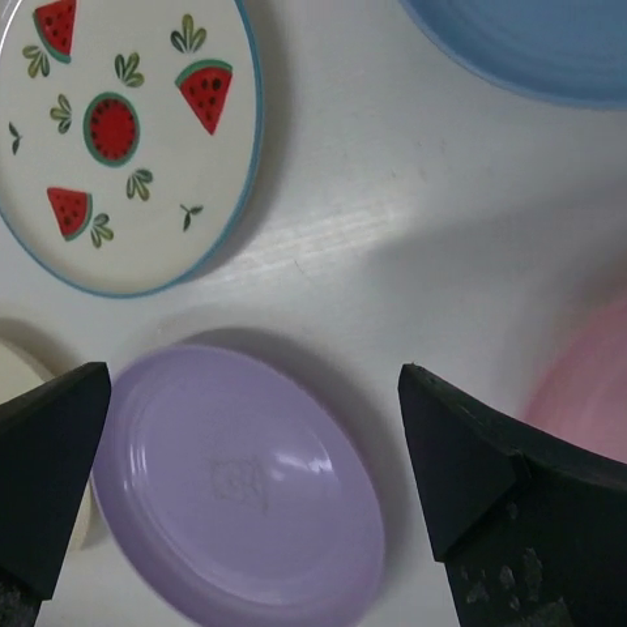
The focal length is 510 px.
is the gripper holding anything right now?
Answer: no, its jaws are open and it doesn't seem to be holding anything.
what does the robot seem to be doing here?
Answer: it looks like it's moving in to pick up or arrange dishes on a white surface.
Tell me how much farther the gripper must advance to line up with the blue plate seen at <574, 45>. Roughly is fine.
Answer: 12 cm
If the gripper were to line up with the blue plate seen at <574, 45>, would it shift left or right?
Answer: right
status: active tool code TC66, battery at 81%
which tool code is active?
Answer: the active tool code is TC66.
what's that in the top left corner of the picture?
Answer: a white plate with watermelon designs
